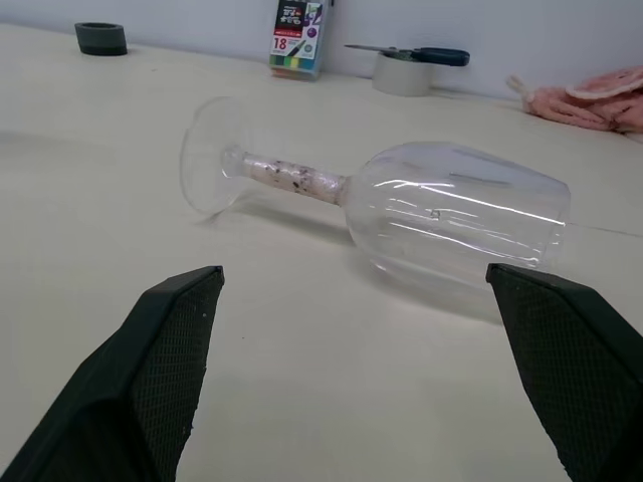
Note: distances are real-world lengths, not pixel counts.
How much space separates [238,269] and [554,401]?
0.149m

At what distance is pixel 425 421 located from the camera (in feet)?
0.414

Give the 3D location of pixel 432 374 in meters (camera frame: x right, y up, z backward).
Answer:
(0.044, -0.050, -0.149)

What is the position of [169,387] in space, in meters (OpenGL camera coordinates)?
(-0.026, -0.025, -0.068)

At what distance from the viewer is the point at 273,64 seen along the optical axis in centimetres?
56.1

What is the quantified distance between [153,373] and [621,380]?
7.3cm

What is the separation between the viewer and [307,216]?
24.3cm

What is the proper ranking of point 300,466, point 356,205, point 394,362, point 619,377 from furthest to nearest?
point 356,205
point 394,362
point 300,466
point 619,377

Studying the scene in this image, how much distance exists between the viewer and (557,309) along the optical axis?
76 mm

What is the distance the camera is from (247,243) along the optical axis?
21.7cm

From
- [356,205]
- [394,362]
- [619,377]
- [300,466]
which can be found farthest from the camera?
[356,205]

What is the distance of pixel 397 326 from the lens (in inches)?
6.82

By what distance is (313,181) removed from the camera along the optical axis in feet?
0.701

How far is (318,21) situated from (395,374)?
0.534m

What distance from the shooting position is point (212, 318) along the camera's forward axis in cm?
9.4

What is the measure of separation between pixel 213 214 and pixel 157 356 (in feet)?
0.585

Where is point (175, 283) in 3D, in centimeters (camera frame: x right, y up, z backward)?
(-3.0, -0.9, -8.4)

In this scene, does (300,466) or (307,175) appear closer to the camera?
(300,466)

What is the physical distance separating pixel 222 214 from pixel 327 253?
0.070 metres

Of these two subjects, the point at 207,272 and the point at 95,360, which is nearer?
the point at 95,360

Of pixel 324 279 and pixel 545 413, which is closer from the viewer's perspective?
pixel 545 413

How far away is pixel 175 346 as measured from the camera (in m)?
0.072

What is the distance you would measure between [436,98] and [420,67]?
2.00 inches
